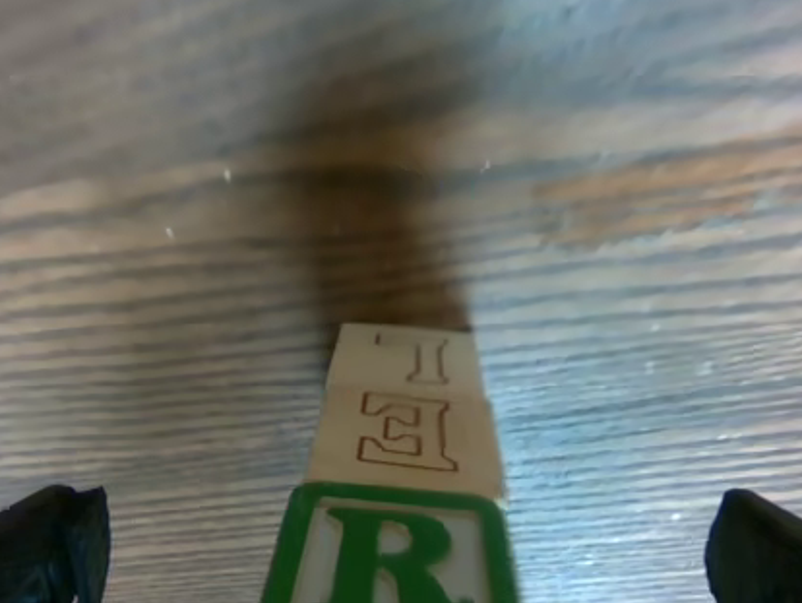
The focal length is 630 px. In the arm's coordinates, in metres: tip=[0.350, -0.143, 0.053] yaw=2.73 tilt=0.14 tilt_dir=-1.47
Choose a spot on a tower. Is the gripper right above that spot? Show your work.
Tower: pixel (392, 516)
Spot straight below the gripper: (396, 364)
Offset right in the picture: about 0.003 m
Offset up in the picture: about 0.009 m (as if seen from straight overhead; perspective puts the point's pixel below the landing spot)
Picture right, in the arm's axes = (cos(yaw), sin(yaw)) = (cos(2.73), sin(2.73)) = (-0.916, 0.400)
Picture up, in the arm's axes = (-sin(yaw), cos(yaw)) = (-0.400, -0.916)
Move = offset right * picture right + offset up * picture up = 0.003 * (-0.916, 0.400) + 0.009 * (-0.400, -0.916) = (-0.006, -0.007) m
Goal = tip + move = (0.350, -0.143) + (-0.006, -0.007) = (0.344, -0.150) m
Distance to move = sqrt((-0.006)^2 + (-0.007)^2) = 0.009 m
Lined up (within 0.02 m)? 0.009 < 0.02, so yes
